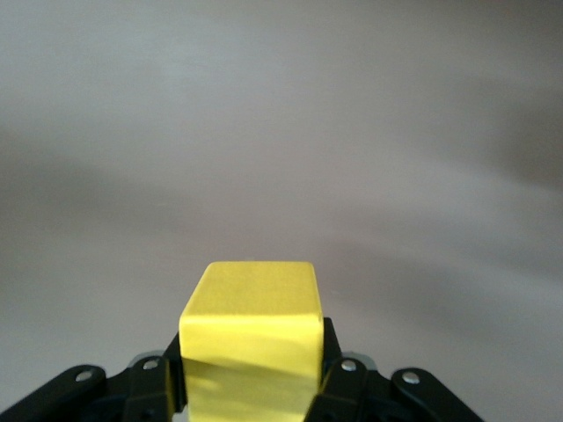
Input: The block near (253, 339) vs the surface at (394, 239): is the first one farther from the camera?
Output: no
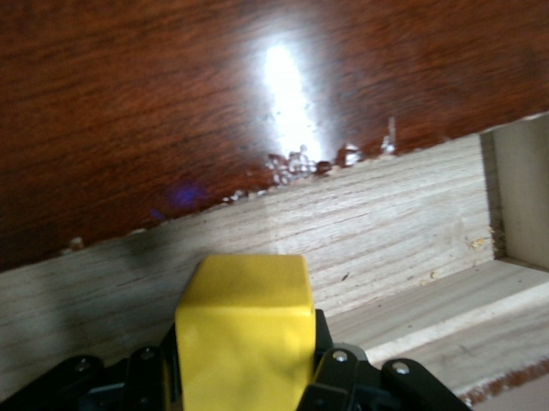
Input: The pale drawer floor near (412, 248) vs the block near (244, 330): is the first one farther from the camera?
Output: yes
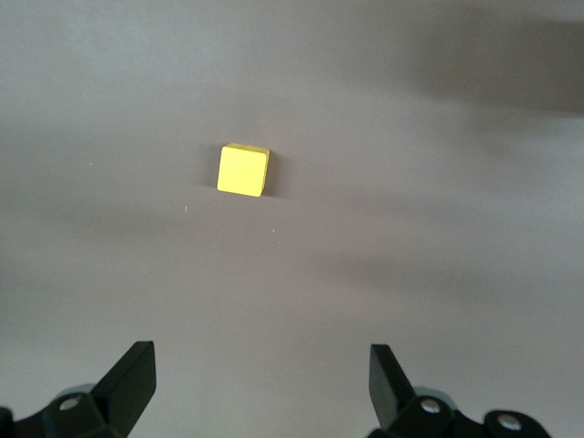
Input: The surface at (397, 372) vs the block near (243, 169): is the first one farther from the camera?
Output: no
